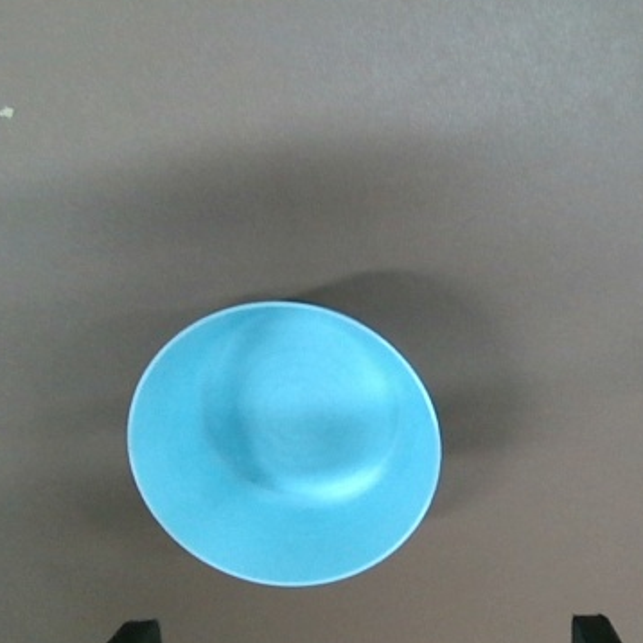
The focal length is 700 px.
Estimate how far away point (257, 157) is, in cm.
27.4
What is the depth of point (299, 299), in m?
0.295
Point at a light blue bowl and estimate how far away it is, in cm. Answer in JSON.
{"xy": [284, 439], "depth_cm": 31.6}
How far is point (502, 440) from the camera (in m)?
0.315
